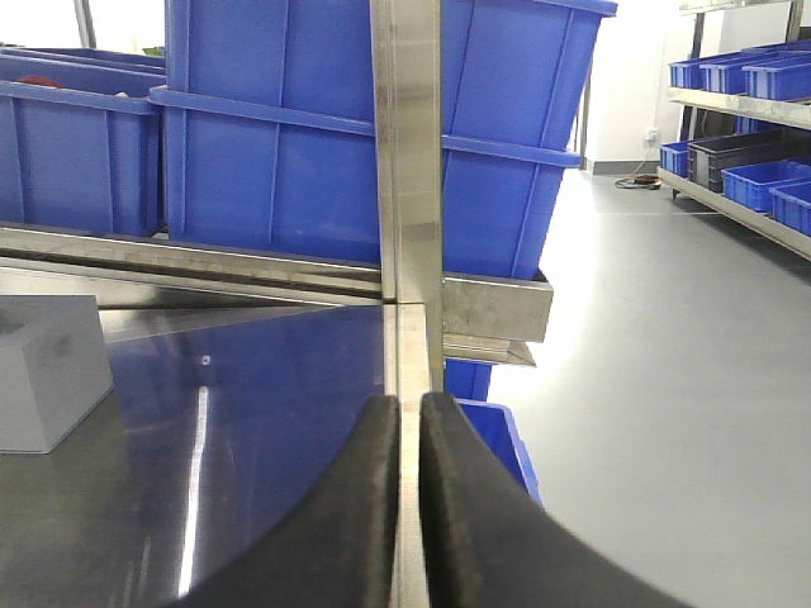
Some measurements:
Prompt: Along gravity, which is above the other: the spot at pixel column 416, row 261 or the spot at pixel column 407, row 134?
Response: spot at pixel column 407, row 134

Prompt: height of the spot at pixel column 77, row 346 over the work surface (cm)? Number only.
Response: 5.1

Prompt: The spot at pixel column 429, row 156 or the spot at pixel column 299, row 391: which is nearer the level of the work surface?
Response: spot at pixel column 299, row 391

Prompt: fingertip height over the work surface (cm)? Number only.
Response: 18.0

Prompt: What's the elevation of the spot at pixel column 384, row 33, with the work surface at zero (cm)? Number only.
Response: 26.8

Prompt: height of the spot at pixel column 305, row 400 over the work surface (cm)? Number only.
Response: 0.0

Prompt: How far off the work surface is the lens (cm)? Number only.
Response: 25.0

